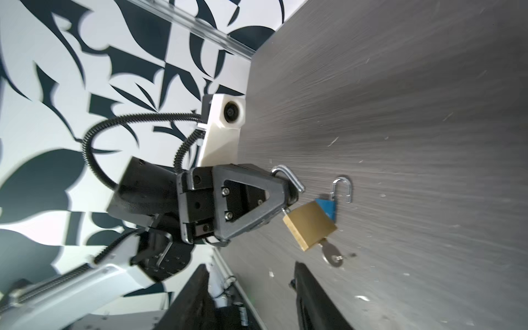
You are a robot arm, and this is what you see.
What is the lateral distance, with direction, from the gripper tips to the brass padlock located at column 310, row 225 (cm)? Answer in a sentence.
The horizontal offset in the image from the tool tip to the brass padlock located at column 310, row 225 is 4 cm right.
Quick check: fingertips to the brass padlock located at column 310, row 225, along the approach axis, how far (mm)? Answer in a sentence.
The approach-axis offset between the TCP and the brass padlock located at column 310, row 225 is 40 mm.
